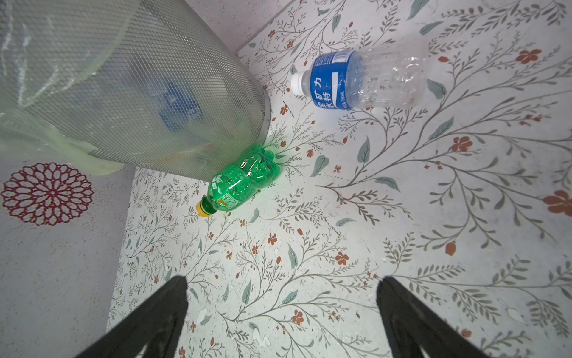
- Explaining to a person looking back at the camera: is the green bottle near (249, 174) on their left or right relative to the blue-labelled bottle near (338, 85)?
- right
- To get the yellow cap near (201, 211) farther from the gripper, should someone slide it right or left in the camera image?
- left
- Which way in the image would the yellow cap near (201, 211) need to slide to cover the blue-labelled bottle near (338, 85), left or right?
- right
